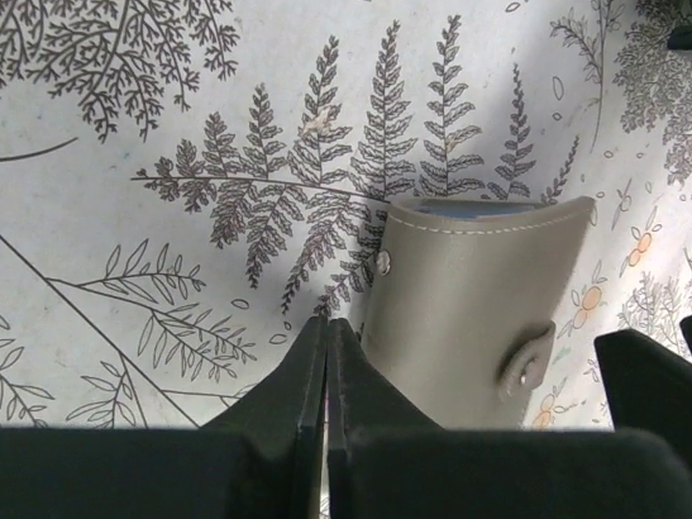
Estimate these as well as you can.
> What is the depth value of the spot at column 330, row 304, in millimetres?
152 millimetres
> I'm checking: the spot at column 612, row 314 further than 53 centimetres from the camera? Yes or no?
No
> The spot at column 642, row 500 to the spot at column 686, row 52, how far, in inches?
6.4 inches
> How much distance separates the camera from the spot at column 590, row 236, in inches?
8.4 inches
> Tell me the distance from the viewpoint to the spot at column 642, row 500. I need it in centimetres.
3.2 centimetres
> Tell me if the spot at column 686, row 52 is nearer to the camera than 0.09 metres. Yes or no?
No
